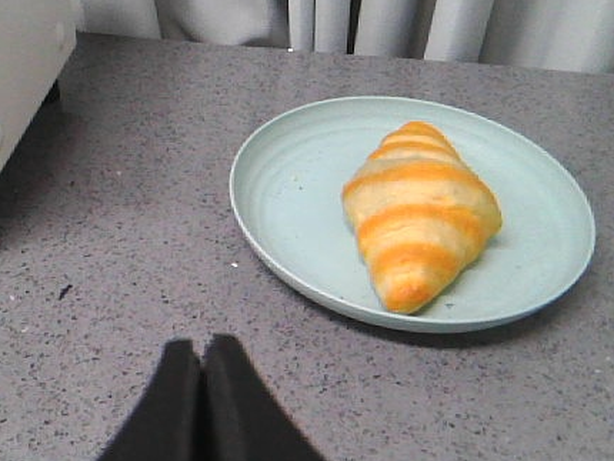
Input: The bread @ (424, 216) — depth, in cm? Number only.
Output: 36.1
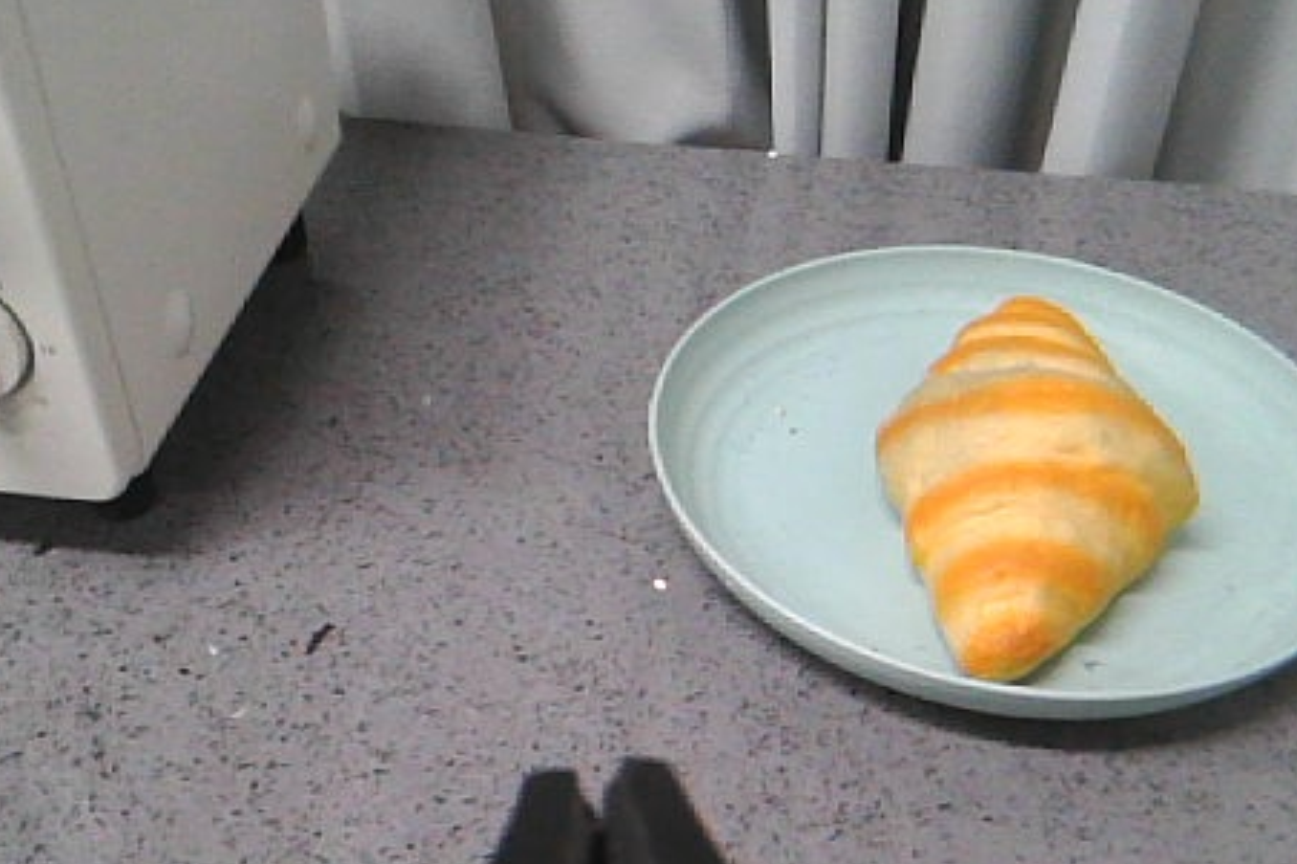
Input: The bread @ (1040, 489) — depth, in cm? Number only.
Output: 36.0
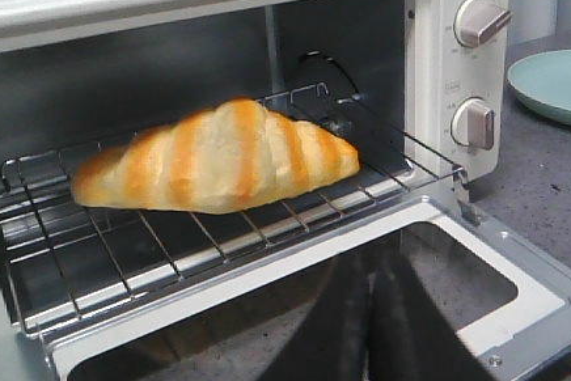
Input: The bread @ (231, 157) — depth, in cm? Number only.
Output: 34.1
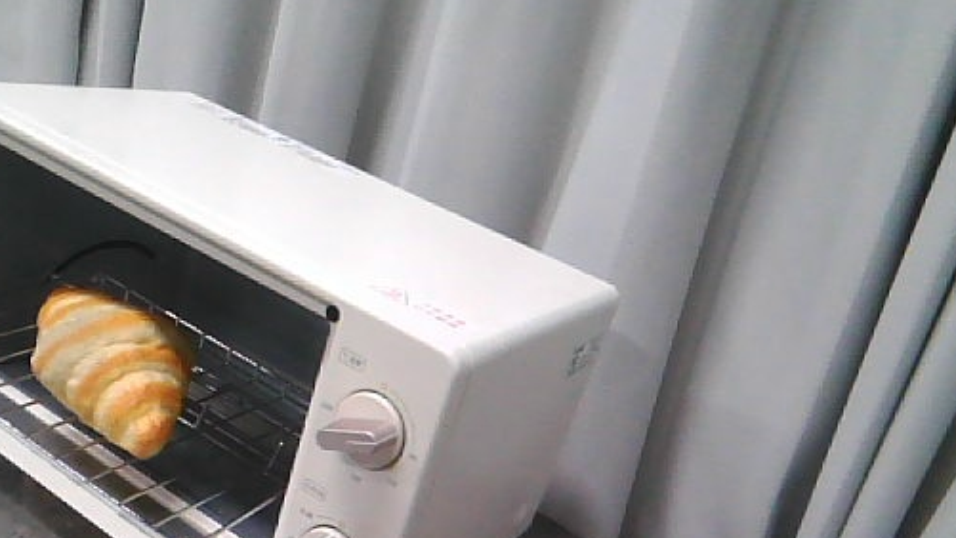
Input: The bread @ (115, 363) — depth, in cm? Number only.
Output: 48.9
